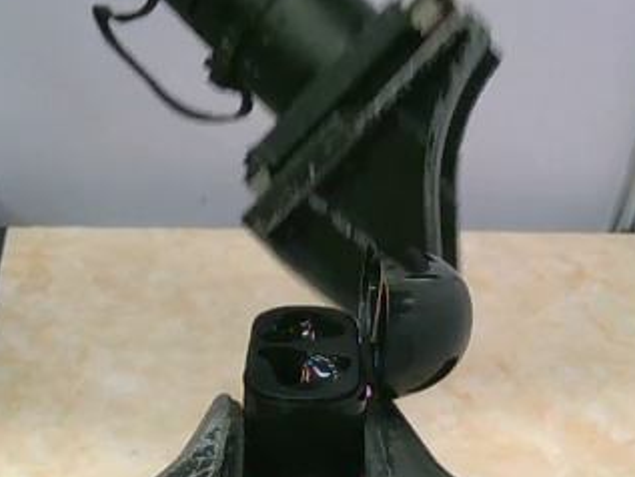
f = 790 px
1. The surface at [187, 159] or the open charging case at [305, 369], which one's closer?
(a) the surface at [187, 159]
(b) the open charging case at [305, 369]
b
2. The surface at [483, 115] or the surface at [25, 449], which one's closer?
(a) the surface at [483, 115]
(b) the surface at [25, 449]
b
3. The surface at [103, 409] or the surface at [191, 61], which one's closer?
(a) the surface at [191, 61]
(b) the surface at [103, 409]
b
